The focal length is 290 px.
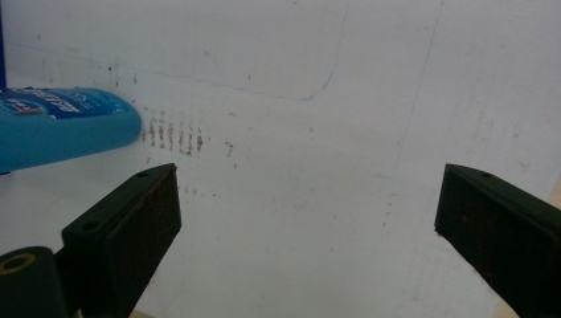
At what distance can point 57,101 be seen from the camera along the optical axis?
0.734 feet

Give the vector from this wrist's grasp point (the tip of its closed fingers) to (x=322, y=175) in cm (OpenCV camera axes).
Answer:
(2.9, 0.5, 14.3)

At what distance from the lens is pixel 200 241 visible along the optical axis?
0.302m

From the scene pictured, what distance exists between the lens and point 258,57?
24.4 centimetres

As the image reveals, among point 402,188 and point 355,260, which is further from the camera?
point 355,260

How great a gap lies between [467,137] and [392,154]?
2.23 inches

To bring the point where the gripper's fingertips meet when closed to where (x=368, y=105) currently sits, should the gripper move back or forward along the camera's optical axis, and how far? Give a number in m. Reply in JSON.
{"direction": "forward", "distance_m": 0.121}

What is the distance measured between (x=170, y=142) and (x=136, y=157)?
0.142ft

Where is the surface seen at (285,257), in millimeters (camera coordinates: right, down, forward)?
(6, 96, 283)

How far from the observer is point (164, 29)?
10.08 inches

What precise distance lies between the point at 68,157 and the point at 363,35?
25.6cm

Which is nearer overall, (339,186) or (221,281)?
(339,186)

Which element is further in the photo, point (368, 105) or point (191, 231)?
point (191, 231)

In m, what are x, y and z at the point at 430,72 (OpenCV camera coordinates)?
(0.115, -0.067, 0.217)

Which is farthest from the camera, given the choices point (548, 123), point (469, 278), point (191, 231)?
point (191, 231)

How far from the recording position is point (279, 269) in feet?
0.945

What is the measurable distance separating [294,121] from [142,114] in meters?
0.152

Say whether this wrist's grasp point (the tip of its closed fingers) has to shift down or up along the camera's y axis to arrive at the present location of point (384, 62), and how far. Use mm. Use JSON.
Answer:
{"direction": "up", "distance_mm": 84}

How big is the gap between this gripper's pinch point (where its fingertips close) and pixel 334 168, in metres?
0.145

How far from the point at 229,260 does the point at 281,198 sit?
92 mm

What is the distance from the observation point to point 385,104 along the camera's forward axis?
0.754 feet

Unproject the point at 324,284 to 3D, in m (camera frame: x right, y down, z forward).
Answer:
(0.044, 0.121, 0.280)

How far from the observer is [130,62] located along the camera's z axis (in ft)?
0.890

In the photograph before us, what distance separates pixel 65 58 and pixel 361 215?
327 mm

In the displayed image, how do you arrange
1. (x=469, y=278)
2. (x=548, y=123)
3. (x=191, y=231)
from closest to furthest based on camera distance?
(x=548, y=123), (x=469, y=278), (x=191, y=231)

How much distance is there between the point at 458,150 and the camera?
0.740 ft

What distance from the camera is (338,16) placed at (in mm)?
223
